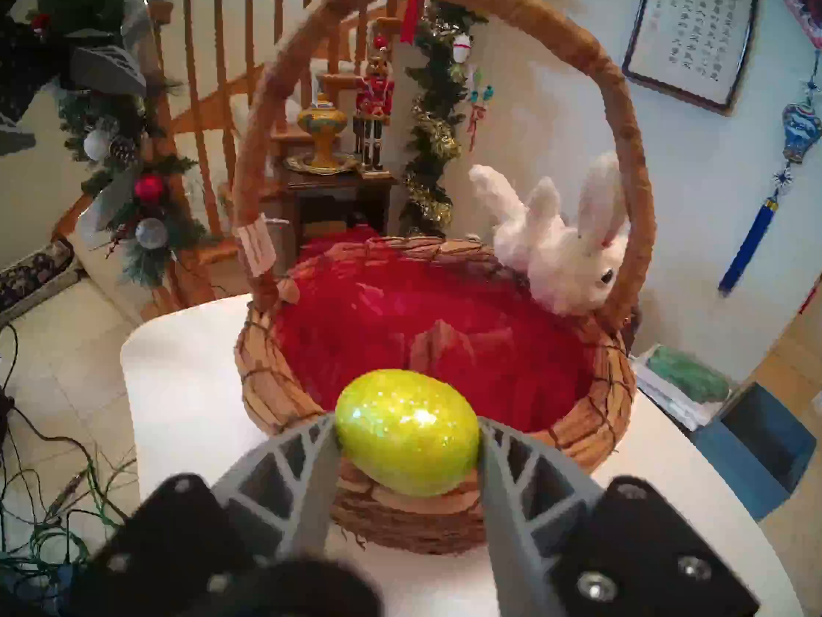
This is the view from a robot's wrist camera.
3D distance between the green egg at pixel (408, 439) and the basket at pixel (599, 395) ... 13.9 cm
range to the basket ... 18.5 cm
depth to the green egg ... 9.3 cm
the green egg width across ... 4.3 cm
